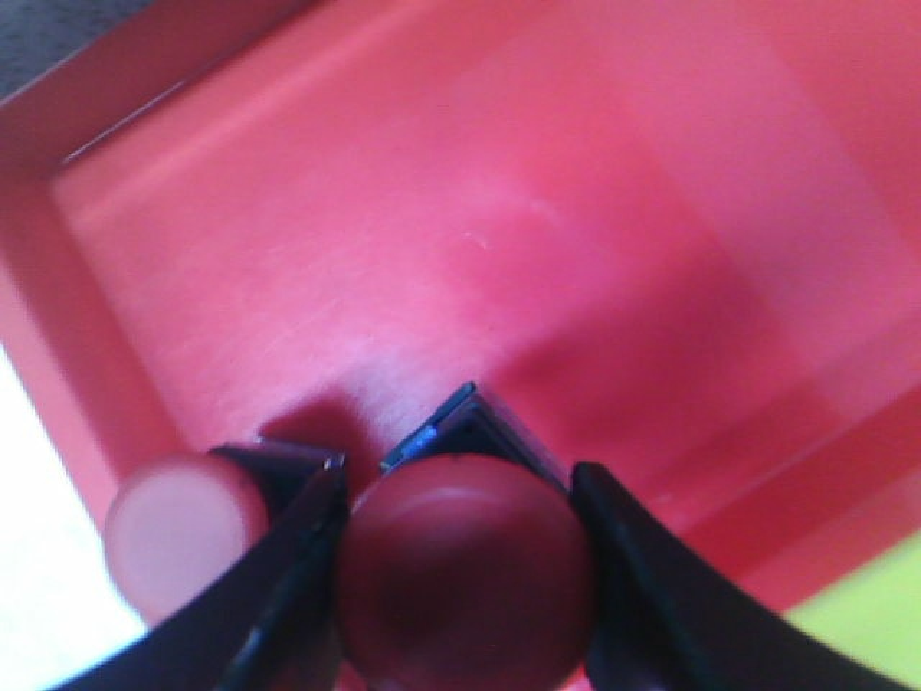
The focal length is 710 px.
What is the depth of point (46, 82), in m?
0.213
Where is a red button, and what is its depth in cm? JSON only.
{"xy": [468, 569], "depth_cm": 9.1}
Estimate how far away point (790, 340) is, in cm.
22.1
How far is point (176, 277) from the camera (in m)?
0.245
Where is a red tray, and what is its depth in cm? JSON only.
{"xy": [606, 229], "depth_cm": 23.1}
